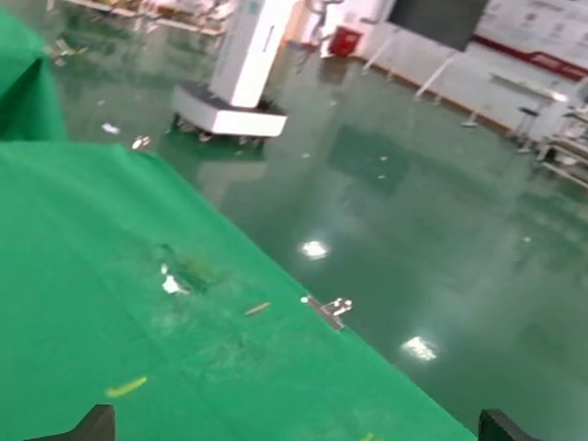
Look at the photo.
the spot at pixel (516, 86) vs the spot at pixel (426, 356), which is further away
spot at pixel (516, 86)
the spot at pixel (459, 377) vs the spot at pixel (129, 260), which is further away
spot at pixel (459, 377)
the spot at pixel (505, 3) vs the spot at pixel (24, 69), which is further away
spot at pixel (505, 3)
